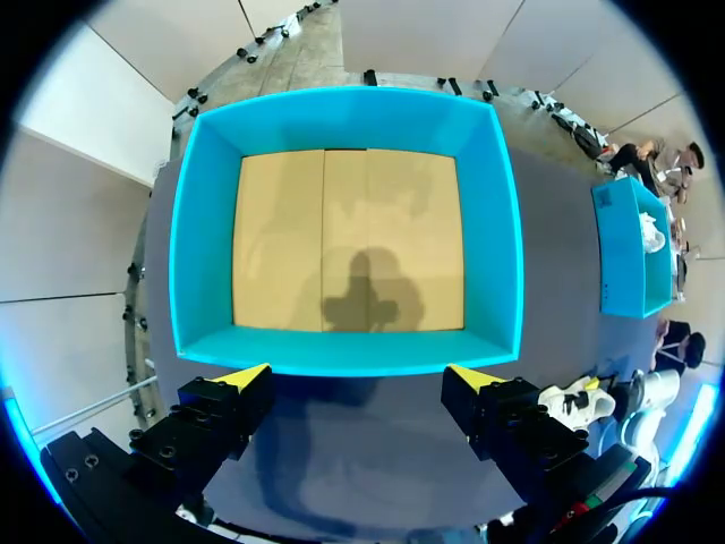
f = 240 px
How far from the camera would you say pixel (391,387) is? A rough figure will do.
Approx. 34 centimetres
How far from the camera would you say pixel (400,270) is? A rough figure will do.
Approx. 34 centimetres
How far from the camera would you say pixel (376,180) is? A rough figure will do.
Approx. 34 centimetres
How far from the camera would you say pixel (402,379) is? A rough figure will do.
Approx. 34 centimetres
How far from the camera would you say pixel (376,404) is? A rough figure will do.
Approx. 34 centimetres
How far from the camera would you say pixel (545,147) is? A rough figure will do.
Approx. 117 centimetres
